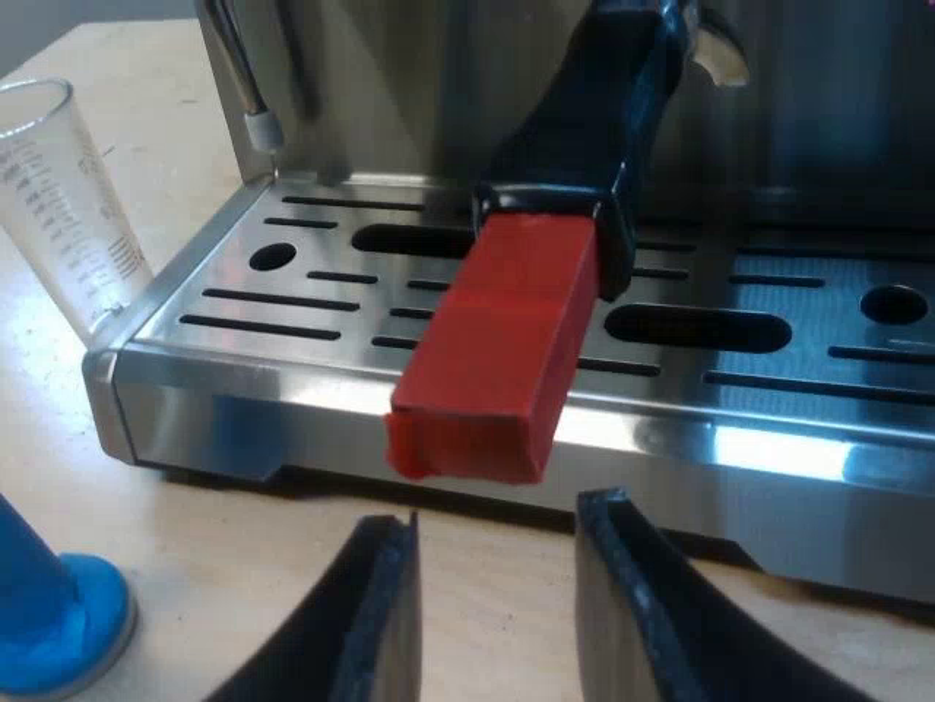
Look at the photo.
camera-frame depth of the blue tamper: 285 mm
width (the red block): 23 mm
